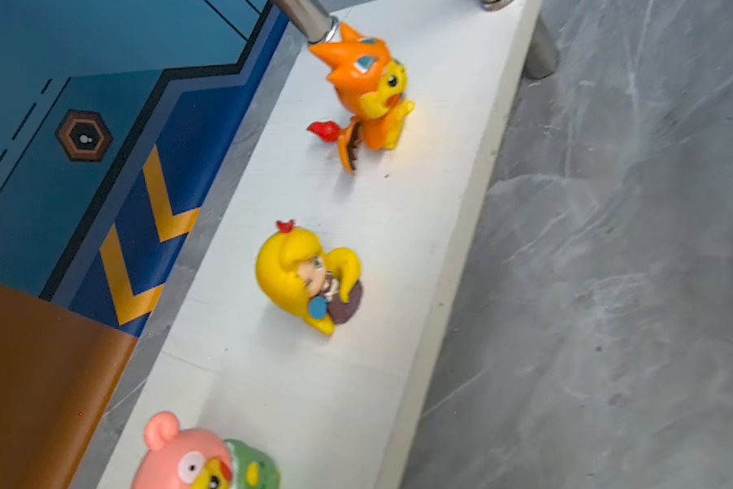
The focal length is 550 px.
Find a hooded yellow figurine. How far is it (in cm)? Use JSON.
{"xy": [308, 281], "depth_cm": 25.4}
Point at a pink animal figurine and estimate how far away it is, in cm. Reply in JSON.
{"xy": [205, 478], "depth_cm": 21.5}
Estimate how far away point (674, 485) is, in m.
0.23
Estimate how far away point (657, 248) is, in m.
0.28
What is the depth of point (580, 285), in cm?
29.0
